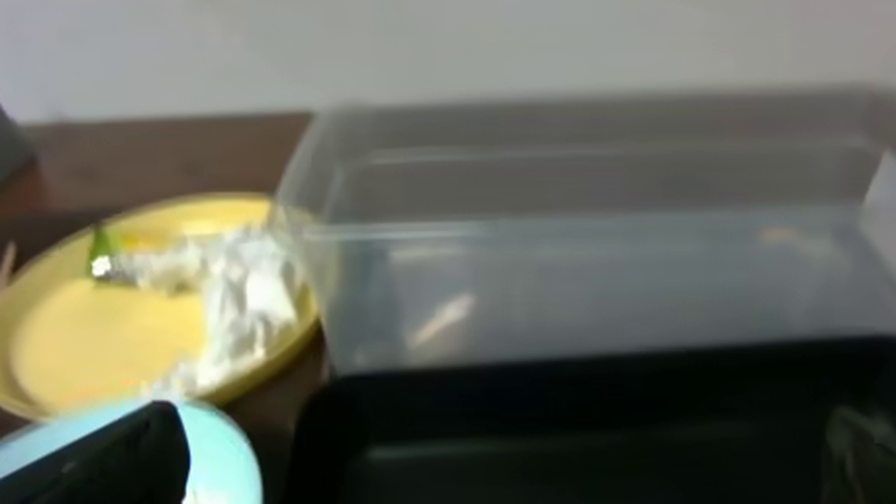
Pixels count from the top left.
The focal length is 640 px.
Horizontally in the image, the black tray located at (x=618, y=467) is, relative to the round yellow plate located at (x=77, y=340), to the right.
Toward the round yellow plate located at (x=77, y=340), the black tray located at (x=618, y=467) must move in the image in this vertical direction: up.
